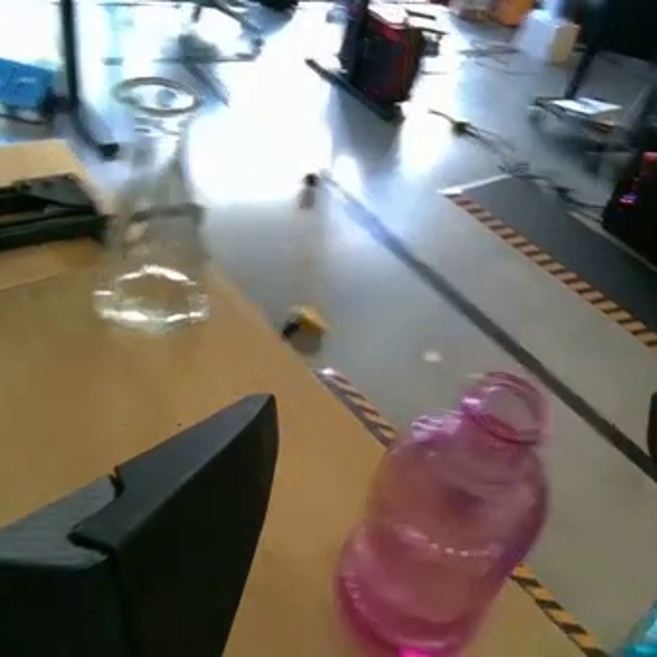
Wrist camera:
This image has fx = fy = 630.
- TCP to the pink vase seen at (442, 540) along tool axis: 0.07 metres
